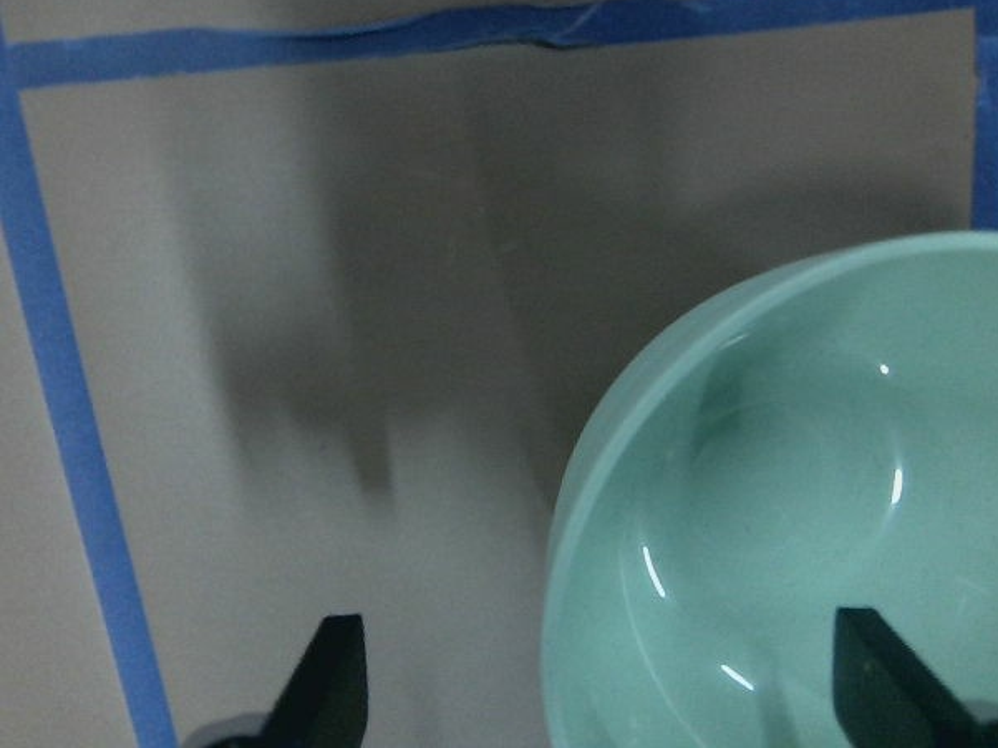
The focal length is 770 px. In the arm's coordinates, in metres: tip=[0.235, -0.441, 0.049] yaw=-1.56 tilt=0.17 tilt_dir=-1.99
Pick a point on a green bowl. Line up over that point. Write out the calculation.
Green bowl: pixel (834, 440)
Where the gripper would land: (581, 596)
Error right in the image ~ 0.073 m
Error up in the image ~ 0.024 m
Image right, in the arm's axes = (cos(yaw), sin(yaw)) = (cos(-1.56), sin(-1.56)) = (0.011, -1.000)
Image up, in the arm's axes = (-sin(yaw), cos(yaw)) = (1.000, 0.011)
Move = error right * image right + error up * image up = 0.073 * (0.011, -1.000) + 0.024 * (1.000, 0.011) = (0.025, -0.073) m
New position = tip + move = (0.235, -0.441) + (0.025, -0.073) = (0.260, -0.514) m
Length of the move = sqrt(0.025**2 + (-0.073)**2) = 0.077 m
Lined up to begin with (within 0.02 m)? 0.077 >= 0.02, so no
